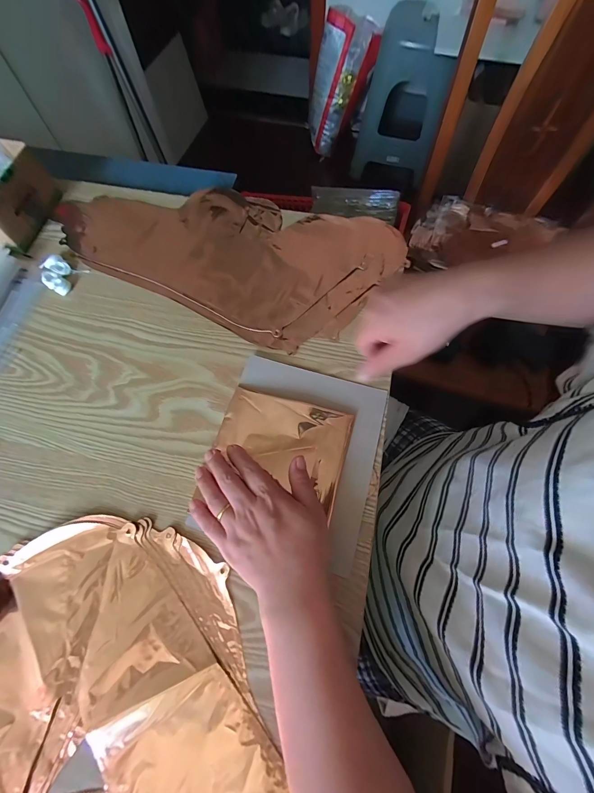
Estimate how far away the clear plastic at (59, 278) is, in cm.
42.1
